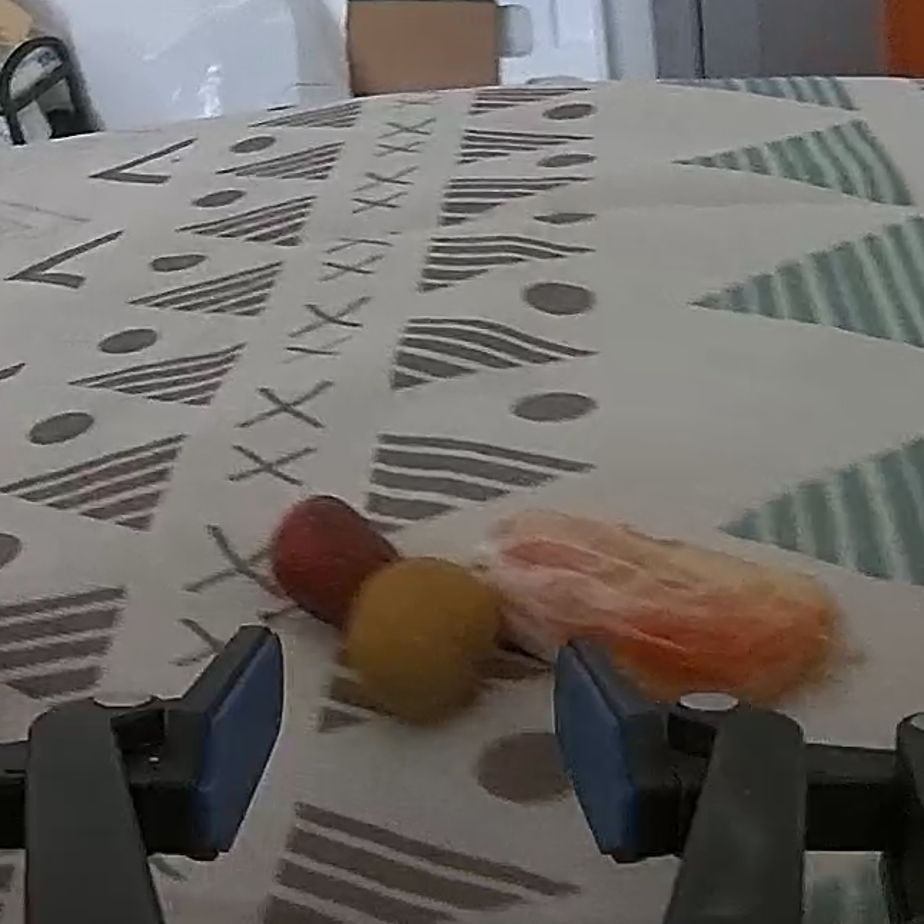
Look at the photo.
Input: Check this for me: is the round brownish-green fruit seen at (421,631) narrower than 5 centimeters? (yes/no)
Output: Yes
Input: With respect to the small dark red fruit seen at (325,548), what is the relative position of the round brownish-green fruit seen at (421,631) along the camera's left/right, up/down and forward/back axes? [centimeters]
Output: 1.7 right / 1.1 down / 1.8 back
